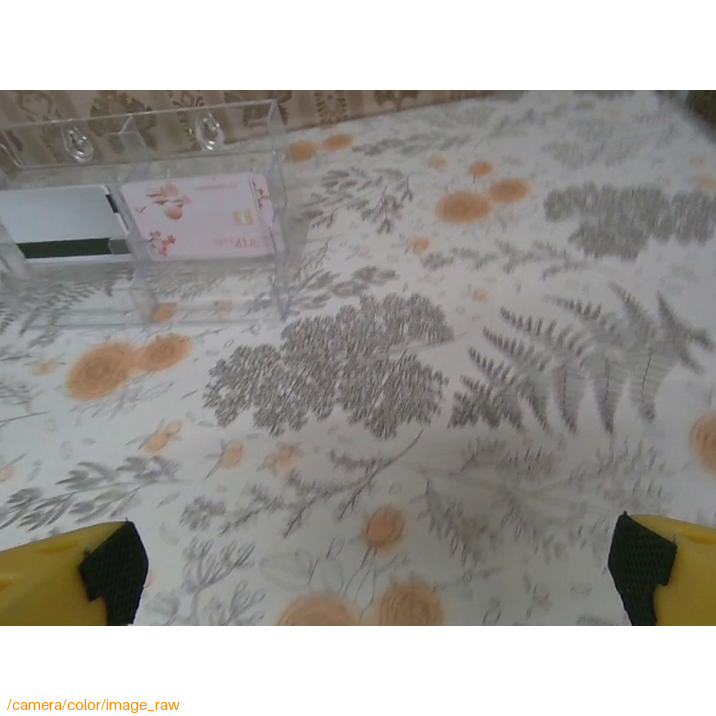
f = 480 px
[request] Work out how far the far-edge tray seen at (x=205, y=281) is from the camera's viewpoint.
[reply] That's 35.4 centimetres.
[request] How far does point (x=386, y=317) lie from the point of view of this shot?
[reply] 30.9 centimetres or so.
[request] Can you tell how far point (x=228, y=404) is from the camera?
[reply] Maybe 28.4 centimetres.
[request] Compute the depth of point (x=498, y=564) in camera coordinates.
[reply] It's 20.9 centimetres away.
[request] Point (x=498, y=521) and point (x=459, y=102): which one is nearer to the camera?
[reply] Point (x=498, y=521) is closer to the camera.
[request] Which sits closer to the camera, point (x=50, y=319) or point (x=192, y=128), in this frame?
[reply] Point (x=50, y=319) is in front.
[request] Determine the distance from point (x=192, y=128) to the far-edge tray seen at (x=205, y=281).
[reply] About 24.5 centimetres.
